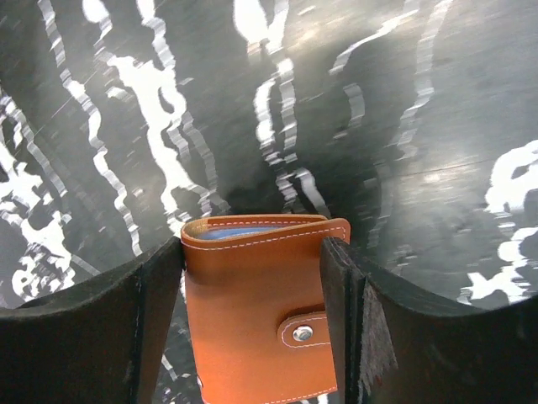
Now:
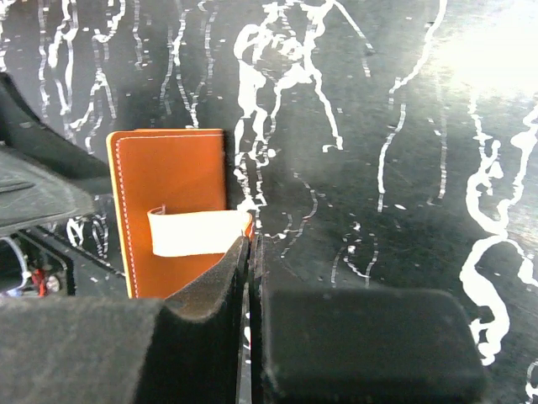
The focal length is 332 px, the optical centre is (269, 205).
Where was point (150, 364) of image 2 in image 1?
on the gripper
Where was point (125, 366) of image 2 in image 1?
on the gripper
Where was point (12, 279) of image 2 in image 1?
out of view
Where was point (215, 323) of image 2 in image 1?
on the gripper
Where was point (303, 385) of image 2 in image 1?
on the gripper
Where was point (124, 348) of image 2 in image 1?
on the gripper
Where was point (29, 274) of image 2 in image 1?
out of view
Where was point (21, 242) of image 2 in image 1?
out of view
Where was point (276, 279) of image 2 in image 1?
on the gripper
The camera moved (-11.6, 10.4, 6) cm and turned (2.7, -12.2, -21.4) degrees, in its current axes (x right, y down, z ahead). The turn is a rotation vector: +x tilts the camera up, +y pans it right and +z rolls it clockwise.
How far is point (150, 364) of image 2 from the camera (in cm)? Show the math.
Match in image 1: it moves with the camera, so can't triangulate
Depth by eye: about 3.2 cm
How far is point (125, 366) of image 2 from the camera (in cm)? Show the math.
Match in image 1: it moves with the camera, so can't triangulate
Depth by eye: about 2.9 cm
